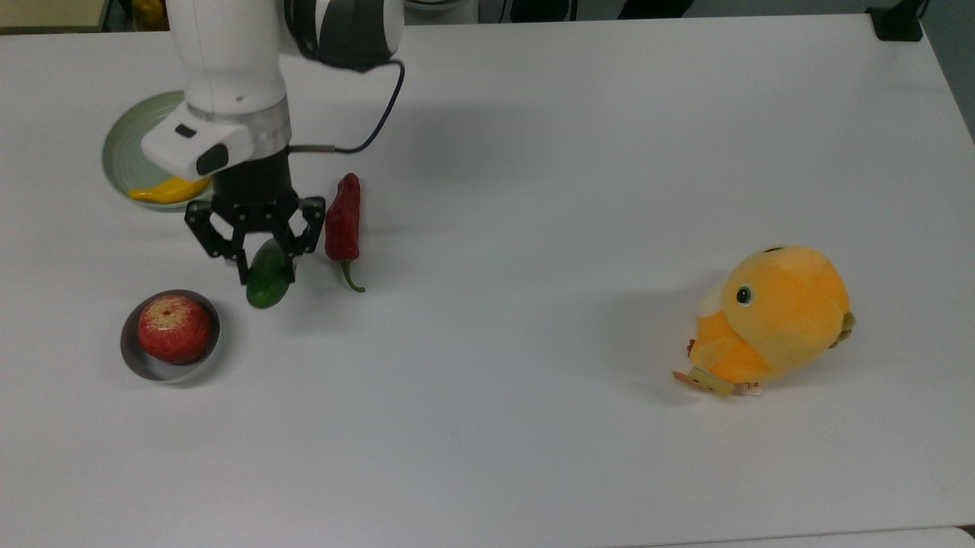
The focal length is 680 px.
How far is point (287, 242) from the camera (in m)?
0.725
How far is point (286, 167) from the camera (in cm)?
66.6
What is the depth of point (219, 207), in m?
0.682
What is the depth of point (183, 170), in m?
0.570
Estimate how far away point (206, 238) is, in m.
0.704
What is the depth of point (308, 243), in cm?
73.1
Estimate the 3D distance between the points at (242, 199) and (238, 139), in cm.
7.5
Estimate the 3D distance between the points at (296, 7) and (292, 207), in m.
0.197
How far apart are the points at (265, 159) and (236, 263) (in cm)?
15.1
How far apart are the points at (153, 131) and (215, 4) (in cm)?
13.5
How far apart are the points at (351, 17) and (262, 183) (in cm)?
17.6
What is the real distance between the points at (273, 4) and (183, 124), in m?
0.131
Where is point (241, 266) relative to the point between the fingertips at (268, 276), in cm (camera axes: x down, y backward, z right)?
-1.2, 3.0, -1.9
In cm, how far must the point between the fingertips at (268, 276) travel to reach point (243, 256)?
3.9
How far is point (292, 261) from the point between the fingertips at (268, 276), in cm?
4.0
